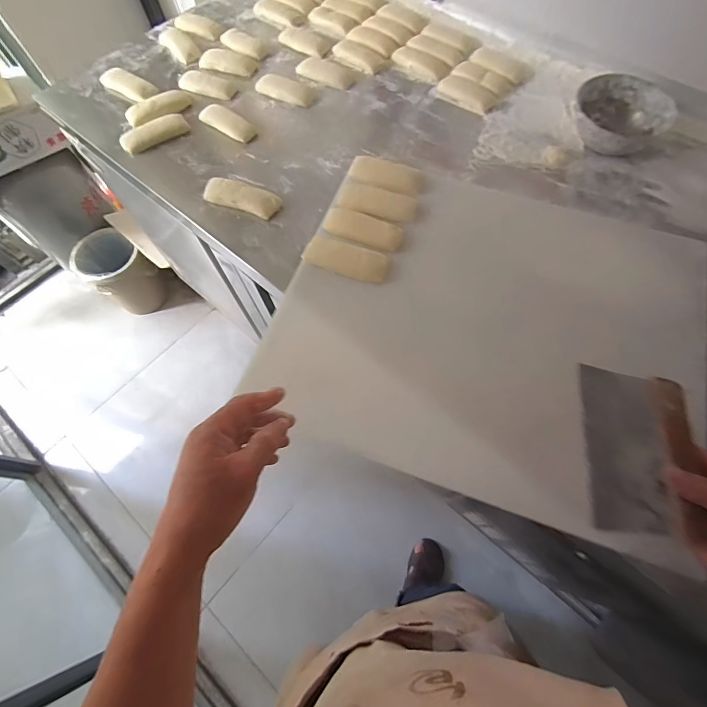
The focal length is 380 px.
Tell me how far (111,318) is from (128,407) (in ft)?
1.306

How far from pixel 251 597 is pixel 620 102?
1540 millimetres

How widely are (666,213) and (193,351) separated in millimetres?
1624

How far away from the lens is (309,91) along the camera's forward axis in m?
0.757

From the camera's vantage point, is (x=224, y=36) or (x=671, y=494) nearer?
(x=671, y=494)

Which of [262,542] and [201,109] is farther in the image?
[262,542]

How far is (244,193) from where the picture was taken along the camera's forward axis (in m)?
0.644

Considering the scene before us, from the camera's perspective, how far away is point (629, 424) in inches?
13.73

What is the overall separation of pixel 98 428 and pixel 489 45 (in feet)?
5.835

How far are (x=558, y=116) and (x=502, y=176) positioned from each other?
223 mm

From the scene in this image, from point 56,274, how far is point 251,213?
154.3cm

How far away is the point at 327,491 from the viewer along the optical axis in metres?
1.276

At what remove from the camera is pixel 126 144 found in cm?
72.3

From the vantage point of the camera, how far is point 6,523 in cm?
130.4

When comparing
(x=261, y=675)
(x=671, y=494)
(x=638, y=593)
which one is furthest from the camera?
(x=261, y=675)

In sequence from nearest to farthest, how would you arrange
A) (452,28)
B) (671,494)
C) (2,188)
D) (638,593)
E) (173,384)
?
1. (671,494)
2. (638,593)
3. (452,28)
4. (2,188)
5. (173,384)

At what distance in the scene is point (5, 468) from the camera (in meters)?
1.261

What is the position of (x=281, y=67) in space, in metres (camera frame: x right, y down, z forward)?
(-0.153, -0.609, 0.813)

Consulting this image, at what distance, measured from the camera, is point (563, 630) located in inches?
43.84

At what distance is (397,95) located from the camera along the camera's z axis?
765 mm

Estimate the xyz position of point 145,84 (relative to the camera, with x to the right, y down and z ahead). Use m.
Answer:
(-0.413, -0.535, 0.770)

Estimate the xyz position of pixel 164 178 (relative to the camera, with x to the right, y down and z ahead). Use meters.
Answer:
(-0.348, -0.324, 0.713)
